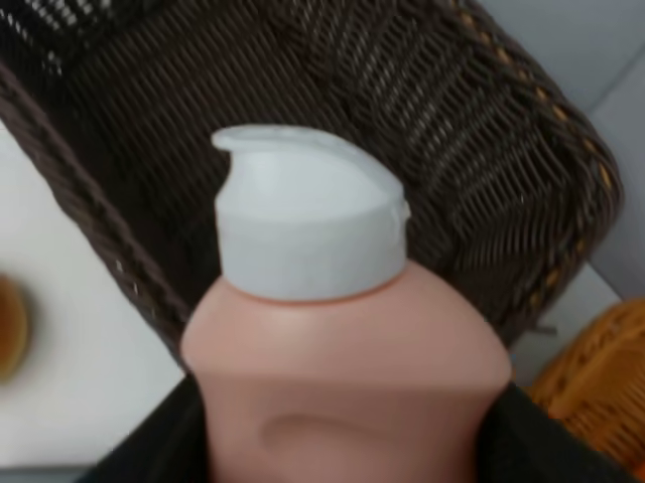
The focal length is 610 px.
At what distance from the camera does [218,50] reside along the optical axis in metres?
0.386

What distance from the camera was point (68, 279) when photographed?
33.2 centimetres

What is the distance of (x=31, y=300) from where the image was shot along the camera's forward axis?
12.87 inches

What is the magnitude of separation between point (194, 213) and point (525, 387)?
276mm

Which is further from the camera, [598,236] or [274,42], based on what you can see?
[274,42]

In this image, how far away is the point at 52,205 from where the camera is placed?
34.3 cm

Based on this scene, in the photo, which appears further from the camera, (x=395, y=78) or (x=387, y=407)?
(x=395, y=78)

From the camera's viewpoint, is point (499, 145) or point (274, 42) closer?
point (499, 145)

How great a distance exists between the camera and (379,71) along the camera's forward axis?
0.357 meters

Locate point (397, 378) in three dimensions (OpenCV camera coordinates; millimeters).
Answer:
(10, 18, 82)

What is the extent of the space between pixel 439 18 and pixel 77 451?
28.3 cm

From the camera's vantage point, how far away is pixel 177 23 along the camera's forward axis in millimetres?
387

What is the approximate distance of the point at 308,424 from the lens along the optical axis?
85mm

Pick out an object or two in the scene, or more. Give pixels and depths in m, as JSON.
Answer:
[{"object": "pink white-capped bottle", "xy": [343, 343], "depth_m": 0.082}]

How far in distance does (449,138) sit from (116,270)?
0.195 metres

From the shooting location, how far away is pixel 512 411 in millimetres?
103

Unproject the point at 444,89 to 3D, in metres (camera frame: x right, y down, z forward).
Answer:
(0.065, -0.085, 0.326)

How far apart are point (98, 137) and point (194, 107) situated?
59 mm
